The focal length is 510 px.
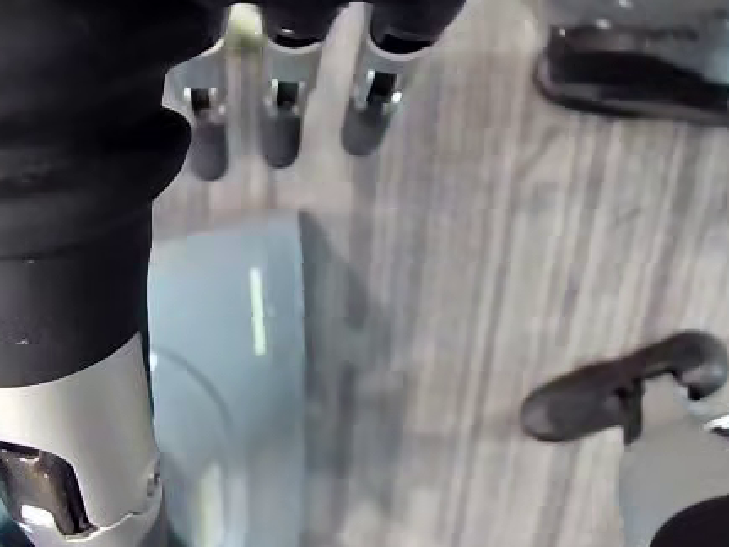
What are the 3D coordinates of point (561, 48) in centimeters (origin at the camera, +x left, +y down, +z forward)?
(-18.5, -21.7, 51.7)

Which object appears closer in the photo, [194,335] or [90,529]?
[90,529]

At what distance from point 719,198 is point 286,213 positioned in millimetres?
451

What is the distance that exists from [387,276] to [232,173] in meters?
0.252

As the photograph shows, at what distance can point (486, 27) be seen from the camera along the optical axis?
547mm

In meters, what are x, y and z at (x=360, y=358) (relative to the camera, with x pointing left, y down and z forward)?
(0.008, 0.111, 0.677)

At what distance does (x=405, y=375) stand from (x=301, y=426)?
15.4cm

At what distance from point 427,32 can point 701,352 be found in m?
0.561

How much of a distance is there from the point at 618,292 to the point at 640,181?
114 millimetres

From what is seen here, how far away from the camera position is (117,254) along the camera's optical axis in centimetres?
5.5

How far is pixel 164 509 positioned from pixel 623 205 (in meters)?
0.565

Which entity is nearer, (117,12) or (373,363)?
(117,12)

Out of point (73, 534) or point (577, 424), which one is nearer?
point (73, 534)

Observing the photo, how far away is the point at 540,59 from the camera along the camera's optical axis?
538 mm

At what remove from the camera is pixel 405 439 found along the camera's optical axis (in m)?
0.685

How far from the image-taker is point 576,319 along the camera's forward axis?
59.1 centimetres

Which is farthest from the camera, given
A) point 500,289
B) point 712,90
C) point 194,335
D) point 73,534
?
point 500,289

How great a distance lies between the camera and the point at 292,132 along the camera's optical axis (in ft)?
0.605

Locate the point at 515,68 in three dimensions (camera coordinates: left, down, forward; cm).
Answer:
(-15.2, -21.2, 54.9)

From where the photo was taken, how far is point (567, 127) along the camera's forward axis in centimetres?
55.0

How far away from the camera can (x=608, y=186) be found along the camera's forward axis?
0.554m

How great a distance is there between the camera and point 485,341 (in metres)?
0.623

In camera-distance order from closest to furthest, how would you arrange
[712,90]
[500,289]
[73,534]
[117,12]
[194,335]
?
[117,12]
[73,534]
[194,335]
[712,90]
[500,289]
